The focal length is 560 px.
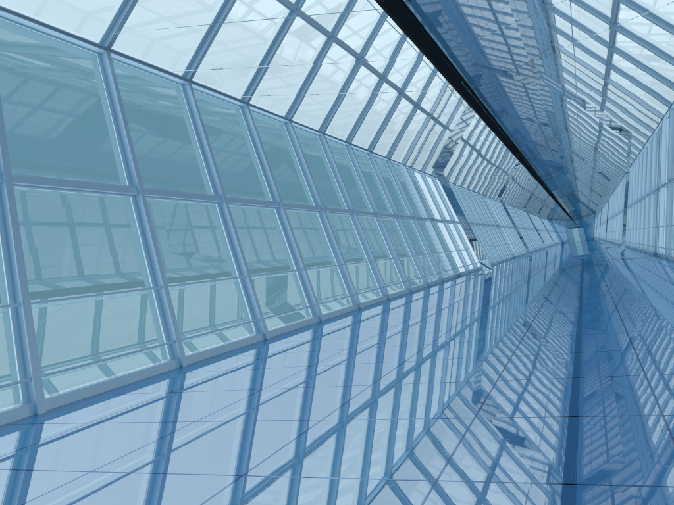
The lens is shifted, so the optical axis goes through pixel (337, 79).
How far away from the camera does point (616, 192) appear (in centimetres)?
3679

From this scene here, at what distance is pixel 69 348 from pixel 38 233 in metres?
10.2

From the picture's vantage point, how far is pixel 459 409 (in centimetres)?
353

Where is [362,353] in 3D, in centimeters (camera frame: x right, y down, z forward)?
(29, 302, 613)

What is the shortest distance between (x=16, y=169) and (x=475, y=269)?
45.5 m

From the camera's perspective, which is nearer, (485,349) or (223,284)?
(485,349)

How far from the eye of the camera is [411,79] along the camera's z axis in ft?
29.8

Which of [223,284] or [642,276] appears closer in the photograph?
[642,276]

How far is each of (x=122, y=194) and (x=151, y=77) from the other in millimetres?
44536

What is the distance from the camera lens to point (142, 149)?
156 ft

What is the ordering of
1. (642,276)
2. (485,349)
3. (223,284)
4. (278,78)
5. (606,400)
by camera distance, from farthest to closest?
(223,284), (642,276), (278,78), (485,349), (606,400)

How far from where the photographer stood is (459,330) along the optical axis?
7.01 meters

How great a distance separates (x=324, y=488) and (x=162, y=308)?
509 centimetres

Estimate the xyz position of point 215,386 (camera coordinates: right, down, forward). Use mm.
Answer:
(-1145, 2900, 5254)

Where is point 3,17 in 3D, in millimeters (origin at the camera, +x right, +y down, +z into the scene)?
(-4284, -792, 7162)

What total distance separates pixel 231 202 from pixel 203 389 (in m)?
4.58

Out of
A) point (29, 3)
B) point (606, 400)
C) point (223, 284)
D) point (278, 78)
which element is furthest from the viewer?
point (223, 284)

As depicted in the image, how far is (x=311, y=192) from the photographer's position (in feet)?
43.1

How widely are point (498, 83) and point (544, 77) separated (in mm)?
1160

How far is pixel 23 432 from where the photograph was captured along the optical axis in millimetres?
4300

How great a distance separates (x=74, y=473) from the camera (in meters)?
3.17

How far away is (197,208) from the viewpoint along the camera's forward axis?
42.1m

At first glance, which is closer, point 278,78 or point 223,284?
point 278,78
